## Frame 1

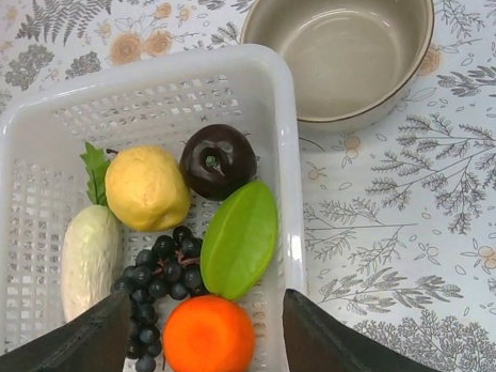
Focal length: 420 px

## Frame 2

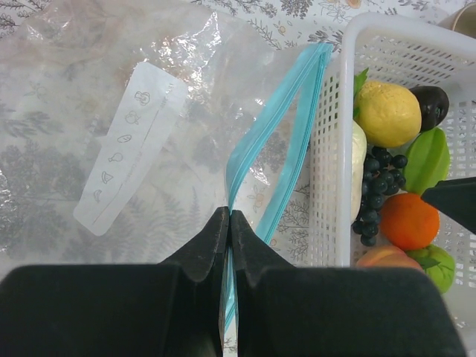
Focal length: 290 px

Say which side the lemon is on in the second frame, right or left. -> right
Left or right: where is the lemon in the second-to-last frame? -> left
